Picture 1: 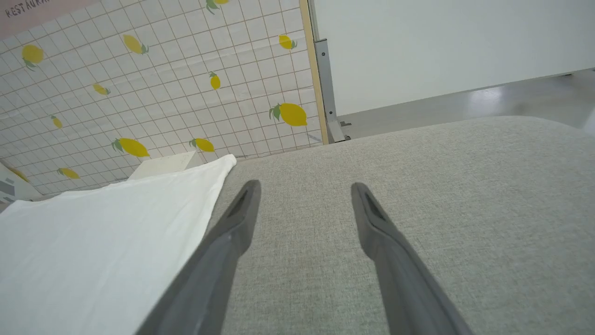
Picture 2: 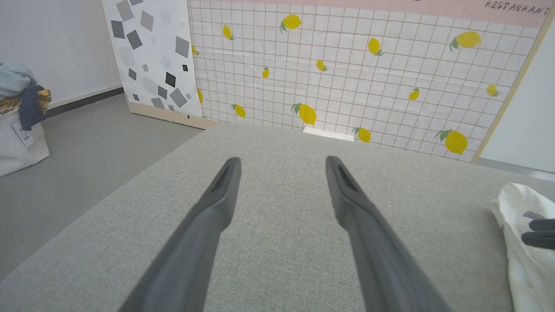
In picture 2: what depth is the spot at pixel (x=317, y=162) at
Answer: about 37.9 centimetres
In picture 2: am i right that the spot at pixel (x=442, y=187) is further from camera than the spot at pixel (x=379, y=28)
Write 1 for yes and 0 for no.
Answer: 0
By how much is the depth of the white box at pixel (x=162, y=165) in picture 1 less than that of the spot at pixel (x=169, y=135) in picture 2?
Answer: 40.6 centimetres
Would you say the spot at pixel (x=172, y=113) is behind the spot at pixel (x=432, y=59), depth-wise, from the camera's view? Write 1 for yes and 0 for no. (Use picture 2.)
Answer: 1
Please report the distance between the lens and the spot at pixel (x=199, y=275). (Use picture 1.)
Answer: about 6.3 centimetres
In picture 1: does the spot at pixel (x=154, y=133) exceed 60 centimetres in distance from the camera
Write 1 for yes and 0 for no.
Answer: 1
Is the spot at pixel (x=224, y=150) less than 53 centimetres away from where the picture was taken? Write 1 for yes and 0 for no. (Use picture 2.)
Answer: 1
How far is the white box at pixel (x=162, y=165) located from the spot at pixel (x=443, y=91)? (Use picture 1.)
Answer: about 110.6 centimetres
